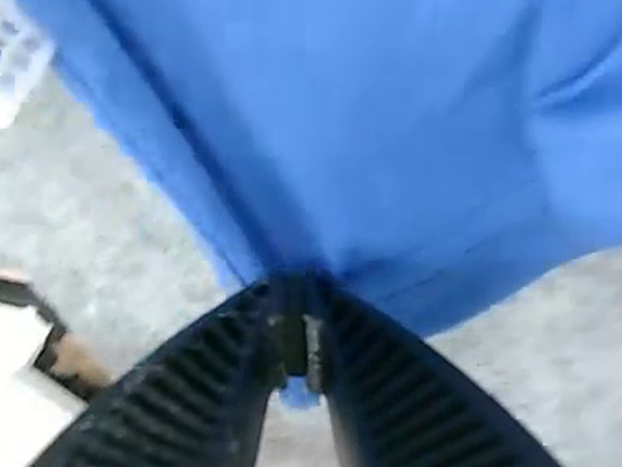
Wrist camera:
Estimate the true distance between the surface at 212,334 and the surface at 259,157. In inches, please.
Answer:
2.2 inches
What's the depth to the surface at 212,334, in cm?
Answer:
11.7 centimeters
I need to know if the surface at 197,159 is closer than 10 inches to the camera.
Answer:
Yes
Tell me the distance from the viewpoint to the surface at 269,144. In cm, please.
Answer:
15.8 centimeters
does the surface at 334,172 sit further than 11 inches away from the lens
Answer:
No
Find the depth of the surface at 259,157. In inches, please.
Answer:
6.3 inches
